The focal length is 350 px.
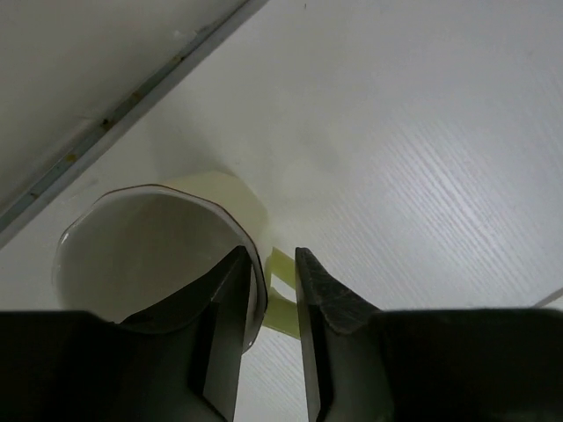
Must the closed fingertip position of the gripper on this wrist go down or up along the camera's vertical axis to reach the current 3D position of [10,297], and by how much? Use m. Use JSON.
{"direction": "down", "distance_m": 0.045}

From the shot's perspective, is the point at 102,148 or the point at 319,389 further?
the point at 102,148

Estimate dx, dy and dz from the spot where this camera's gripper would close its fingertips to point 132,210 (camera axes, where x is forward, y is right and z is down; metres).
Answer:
(0.006, -0.063, -0.019)

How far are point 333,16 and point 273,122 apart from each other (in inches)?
2.88

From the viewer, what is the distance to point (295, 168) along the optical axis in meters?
0.229

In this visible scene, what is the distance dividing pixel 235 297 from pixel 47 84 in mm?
162

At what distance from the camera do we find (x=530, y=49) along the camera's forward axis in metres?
0.209

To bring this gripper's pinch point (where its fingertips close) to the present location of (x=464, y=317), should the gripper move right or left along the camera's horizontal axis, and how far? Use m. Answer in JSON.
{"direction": "right", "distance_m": 0.023}

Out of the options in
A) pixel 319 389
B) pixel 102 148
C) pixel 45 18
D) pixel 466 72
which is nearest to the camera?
pixel 319 389

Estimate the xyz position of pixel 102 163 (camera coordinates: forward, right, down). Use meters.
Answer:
(0.232, -0.123, -0.036)

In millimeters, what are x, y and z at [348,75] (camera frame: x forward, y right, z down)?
(215, 41, -88)

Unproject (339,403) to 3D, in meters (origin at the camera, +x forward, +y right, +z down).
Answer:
(0.055, 0.009, 0.030)

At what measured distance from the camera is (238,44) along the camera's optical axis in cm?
21.3

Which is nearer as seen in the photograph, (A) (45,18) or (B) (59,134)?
(A) (45,18)

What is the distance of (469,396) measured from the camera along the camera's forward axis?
0.029 m

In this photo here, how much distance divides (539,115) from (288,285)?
198 mm

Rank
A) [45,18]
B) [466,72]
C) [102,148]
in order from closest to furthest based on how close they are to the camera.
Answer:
1. [45,18]
2. [466,72]
3. [102,148]

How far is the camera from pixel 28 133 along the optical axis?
20.6 cm

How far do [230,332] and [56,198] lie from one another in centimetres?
20.3

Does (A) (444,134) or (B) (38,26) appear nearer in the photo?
(B) (38,26)

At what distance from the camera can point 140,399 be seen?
0.047m

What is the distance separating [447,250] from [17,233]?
305 mm

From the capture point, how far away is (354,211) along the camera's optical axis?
0.767 ft

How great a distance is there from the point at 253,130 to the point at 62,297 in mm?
143

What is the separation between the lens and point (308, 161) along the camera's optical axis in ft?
0.746

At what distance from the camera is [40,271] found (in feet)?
0.816

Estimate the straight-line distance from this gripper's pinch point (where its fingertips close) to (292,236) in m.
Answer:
0.090
